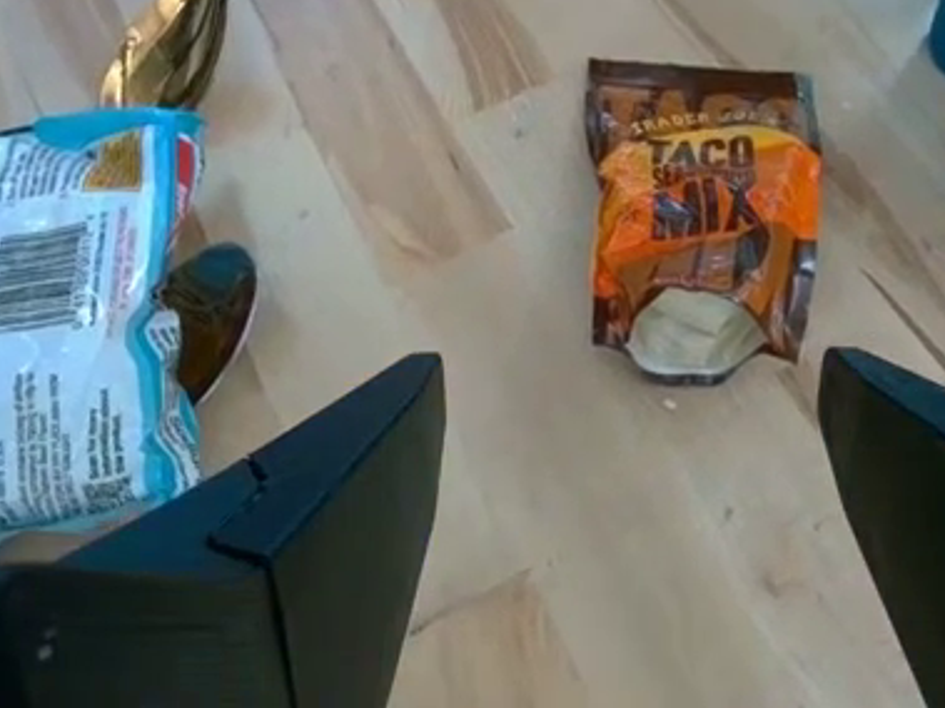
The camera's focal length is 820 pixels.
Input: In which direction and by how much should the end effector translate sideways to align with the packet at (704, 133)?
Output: Maybe 3.1 centimetres right.
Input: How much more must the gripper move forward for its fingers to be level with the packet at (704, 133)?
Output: Around 17.3 centimetres to go.
